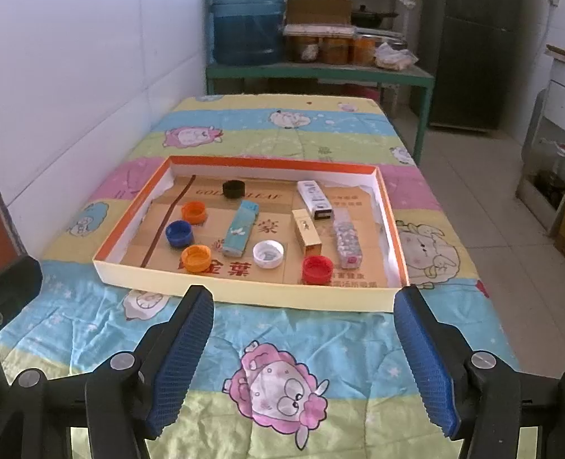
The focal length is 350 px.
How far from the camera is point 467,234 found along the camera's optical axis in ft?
4.002

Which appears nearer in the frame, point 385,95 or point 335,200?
point 335,200

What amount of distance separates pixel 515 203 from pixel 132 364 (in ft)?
5.695

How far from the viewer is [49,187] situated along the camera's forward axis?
1.219 ft

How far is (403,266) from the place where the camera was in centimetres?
31.0

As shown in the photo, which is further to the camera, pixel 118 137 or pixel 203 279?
pixel 118 137

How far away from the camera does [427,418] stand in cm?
21.9

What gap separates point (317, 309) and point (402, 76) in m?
1.042

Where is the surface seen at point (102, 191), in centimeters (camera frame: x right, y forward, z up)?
(-26.7, 46.3, 5.1)

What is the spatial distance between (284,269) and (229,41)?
1028 millimetres

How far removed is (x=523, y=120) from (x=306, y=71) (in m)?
1.749

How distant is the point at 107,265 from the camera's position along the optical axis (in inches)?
11.85

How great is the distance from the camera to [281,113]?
2.352ft

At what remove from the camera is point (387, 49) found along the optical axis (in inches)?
42.60

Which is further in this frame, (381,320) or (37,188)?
(37,188)

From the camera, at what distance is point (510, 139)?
2025 mm

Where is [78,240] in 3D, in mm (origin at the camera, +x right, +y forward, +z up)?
(-253, 376, -18)
